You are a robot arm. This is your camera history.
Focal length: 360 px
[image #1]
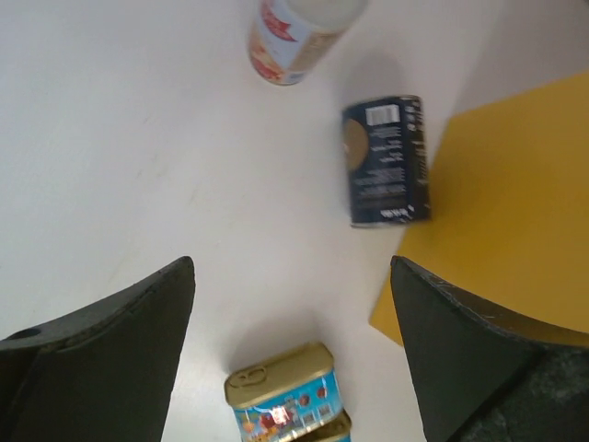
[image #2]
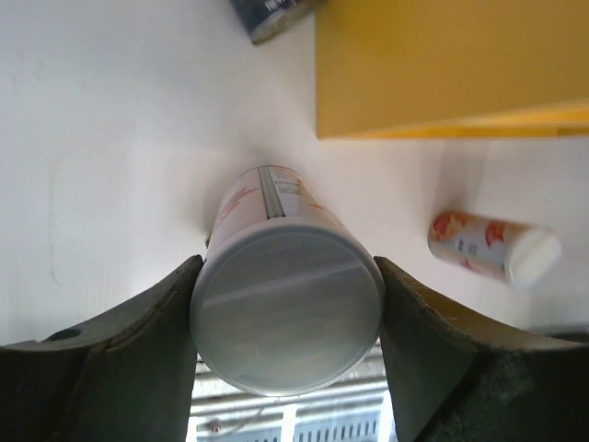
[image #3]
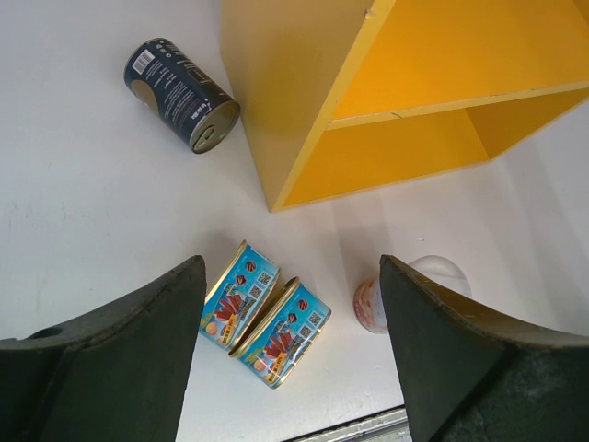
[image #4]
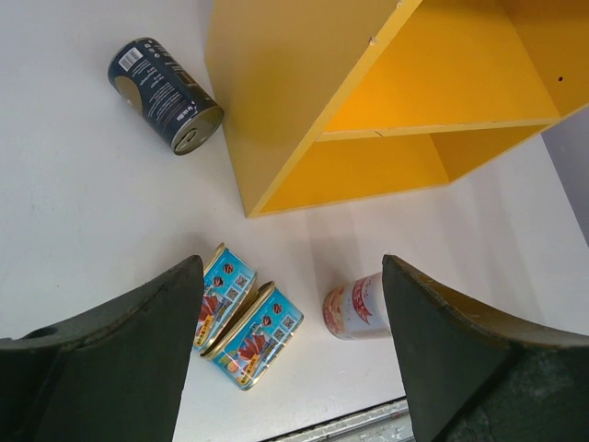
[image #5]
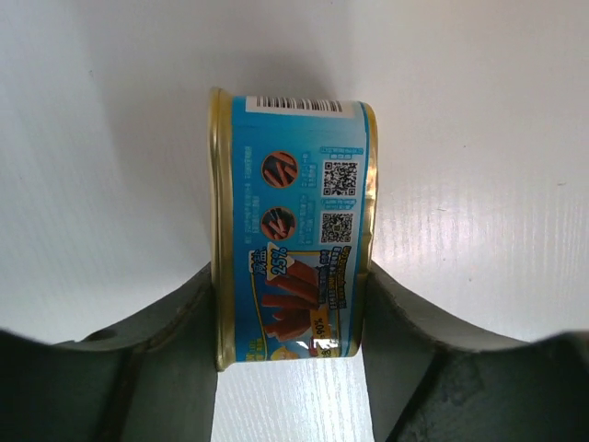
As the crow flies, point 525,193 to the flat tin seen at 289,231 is 5 inches.
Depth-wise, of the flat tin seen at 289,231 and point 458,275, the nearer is the flat tin seen at 289,231.
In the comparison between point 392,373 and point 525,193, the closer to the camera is point 392,373.
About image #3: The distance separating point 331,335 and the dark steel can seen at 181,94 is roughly 12 inches.
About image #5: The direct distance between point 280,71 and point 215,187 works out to 3 inches.
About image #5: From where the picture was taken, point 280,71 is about 6 inches away.
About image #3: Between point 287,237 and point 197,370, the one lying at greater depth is point 287,237.
